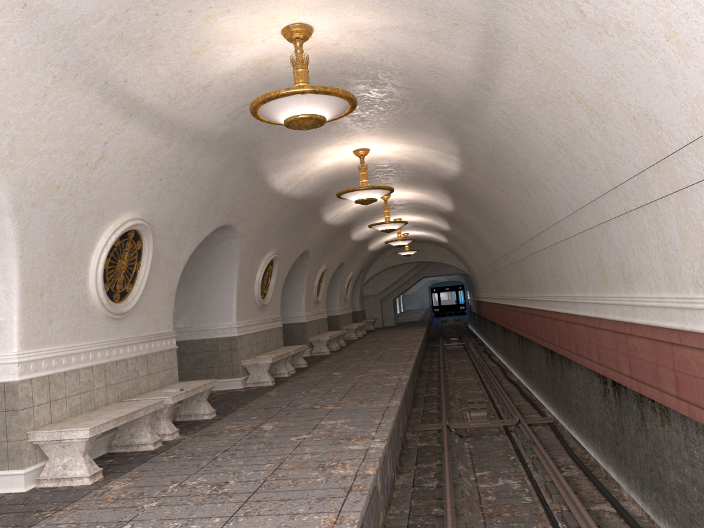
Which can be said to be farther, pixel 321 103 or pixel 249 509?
pixel 321 103

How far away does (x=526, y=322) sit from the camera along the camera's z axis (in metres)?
12.9

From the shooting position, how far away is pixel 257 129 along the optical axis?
8.00 m

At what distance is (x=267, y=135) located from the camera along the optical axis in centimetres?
835

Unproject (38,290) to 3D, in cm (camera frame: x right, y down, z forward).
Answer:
(-297, 25, 576)

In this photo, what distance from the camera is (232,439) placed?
681 cm

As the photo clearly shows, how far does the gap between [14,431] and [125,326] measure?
2.10 meters

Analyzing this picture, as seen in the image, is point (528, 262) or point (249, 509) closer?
point (249, 509)

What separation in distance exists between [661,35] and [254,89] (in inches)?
179

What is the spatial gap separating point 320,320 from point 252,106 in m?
14.2

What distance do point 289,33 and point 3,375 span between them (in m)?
4.06

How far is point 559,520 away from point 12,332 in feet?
18.5

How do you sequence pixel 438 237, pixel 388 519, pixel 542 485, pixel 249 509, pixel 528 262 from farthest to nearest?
pixel 438 237 → pixel 528 262 → pixel 542 485 → pixel 388 519 → pixel 249 509

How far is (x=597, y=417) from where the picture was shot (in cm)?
802

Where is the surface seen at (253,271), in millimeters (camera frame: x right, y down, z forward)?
(-1975, 145, 12207)

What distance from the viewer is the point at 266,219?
11490mm

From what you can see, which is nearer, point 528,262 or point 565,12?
point 565,12

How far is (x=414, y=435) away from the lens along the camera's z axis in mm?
10717

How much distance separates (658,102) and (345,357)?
494 inches

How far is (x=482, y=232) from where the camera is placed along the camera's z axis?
15.2 metres

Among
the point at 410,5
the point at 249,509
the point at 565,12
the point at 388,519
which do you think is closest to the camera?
the point at 565,12

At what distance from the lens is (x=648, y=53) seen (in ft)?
11.8

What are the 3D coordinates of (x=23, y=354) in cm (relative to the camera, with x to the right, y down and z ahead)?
(-299, 82, 556)
